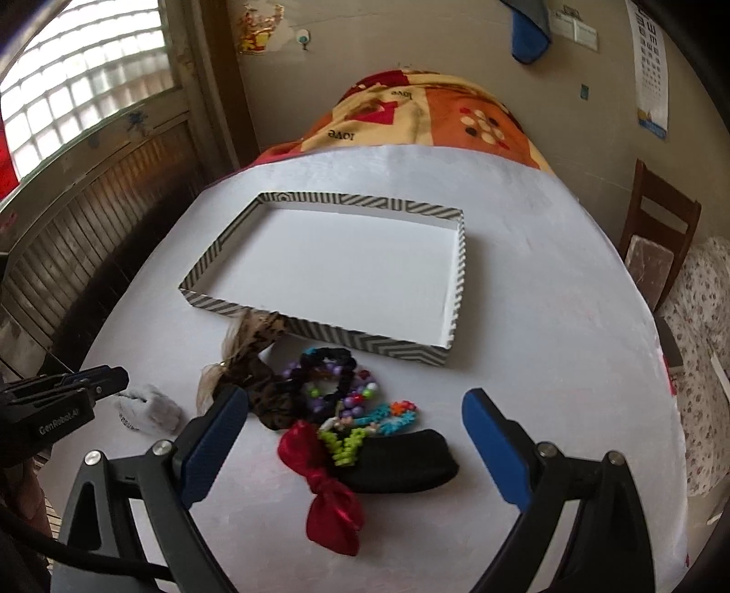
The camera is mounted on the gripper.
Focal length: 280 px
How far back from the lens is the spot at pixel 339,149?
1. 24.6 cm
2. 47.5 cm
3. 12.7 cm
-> 2
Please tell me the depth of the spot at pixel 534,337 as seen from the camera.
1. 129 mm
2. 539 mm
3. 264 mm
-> 3
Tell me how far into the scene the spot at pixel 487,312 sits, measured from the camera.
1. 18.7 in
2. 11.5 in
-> 2
